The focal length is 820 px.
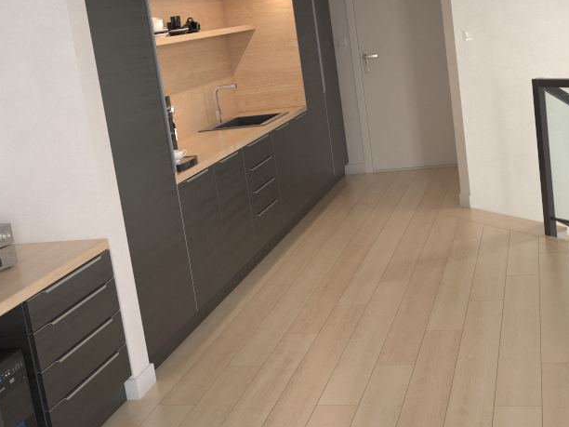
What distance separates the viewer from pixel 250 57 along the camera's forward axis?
6.70 meters

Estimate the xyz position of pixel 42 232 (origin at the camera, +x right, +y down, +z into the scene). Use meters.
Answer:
(-1.07, 0.08, 3.69)

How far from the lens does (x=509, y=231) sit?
5437 mm

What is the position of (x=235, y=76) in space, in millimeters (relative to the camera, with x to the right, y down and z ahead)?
(-404, -1132, 6781)

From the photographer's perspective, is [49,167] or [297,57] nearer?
[49,167]

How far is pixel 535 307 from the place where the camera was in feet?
13.5

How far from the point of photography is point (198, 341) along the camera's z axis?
4.33m

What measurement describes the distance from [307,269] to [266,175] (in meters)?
0.77

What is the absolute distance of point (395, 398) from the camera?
342 cm

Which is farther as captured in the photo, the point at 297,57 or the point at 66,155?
the point at 297,57

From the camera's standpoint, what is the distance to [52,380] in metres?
3.17

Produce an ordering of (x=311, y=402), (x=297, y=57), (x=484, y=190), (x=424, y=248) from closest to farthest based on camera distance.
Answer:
1. (x=311, y=402)
2. (x=424, y=248)
3. (x=484, y=190)
4. (x=297, y=57)

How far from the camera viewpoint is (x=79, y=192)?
359cm

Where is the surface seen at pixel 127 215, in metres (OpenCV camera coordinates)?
(-0.71, 0.01, 3.78)

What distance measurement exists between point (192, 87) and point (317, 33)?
5.27 feet

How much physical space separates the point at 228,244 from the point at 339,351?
1216mm

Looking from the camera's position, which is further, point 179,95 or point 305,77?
point 305,77

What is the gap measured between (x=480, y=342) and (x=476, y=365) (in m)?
0.23

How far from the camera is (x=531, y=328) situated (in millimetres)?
3885

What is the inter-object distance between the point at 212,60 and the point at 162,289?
2792 mm

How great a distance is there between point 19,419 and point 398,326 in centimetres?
190

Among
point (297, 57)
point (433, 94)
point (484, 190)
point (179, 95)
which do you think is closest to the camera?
point (179, 95)

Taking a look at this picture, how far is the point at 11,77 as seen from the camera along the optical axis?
353 centimetres
